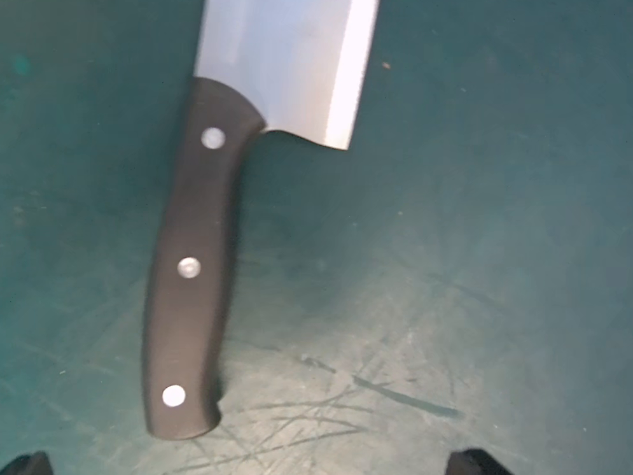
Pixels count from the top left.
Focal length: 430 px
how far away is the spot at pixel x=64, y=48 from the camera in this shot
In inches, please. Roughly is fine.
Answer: 7 in
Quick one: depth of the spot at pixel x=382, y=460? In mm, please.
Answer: 186 mm
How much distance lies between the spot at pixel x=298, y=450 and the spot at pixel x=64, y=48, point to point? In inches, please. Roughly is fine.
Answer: 8 in
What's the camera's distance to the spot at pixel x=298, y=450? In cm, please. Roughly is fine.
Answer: 18 cm
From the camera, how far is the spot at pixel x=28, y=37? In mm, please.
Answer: 170 mm
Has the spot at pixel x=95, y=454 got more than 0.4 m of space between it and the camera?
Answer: no
